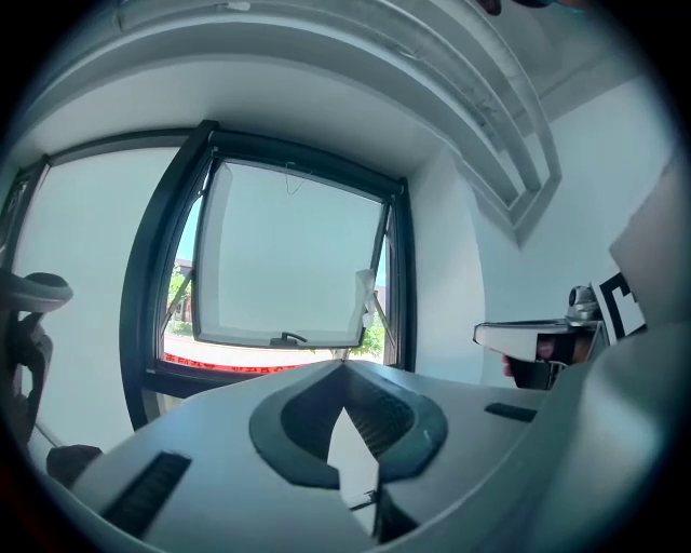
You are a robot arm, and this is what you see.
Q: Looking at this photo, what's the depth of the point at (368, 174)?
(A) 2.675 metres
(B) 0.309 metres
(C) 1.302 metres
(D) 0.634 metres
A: (D)
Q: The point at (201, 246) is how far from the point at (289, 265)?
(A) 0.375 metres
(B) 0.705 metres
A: (A)
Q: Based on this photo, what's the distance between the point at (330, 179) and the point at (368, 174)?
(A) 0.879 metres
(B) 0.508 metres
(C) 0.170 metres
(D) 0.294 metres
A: (C)
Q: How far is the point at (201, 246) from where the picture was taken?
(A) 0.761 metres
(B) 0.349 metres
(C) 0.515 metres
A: (C)
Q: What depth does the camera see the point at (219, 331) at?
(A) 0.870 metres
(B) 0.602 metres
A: (B)
